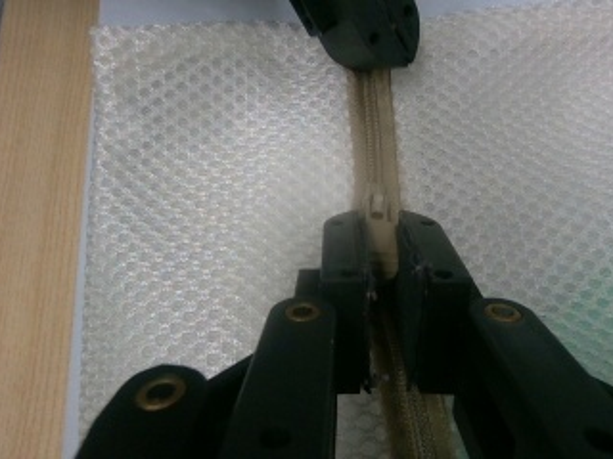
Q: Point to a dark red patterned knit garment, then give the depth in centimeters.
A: The camera can't see the dark red patterned knit garment from here.
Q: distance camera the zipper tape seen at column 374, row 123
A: Approximately 12.1 centimeters
